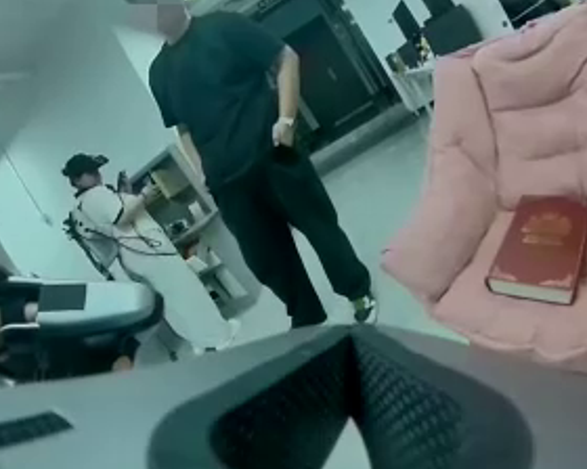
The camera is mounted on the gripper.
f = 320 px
The distance from the camera to the spot at pixel (361,168) is 358 centimetres.
The spot at pixel (216,243) appears at a camera distance of 239 centimetres.
The estimated depth of the spot at pixel (179,105) from the camera is 112 centimetres.
Compared with the spot at pixel (485,329), the spot at pixel (267,101) is farther from the lens by 54 centimetres.
Comparing the spot at pixel (281,199) with the spot at pixel (499,181), the object at greater depth is the spot at pixel (281,199).
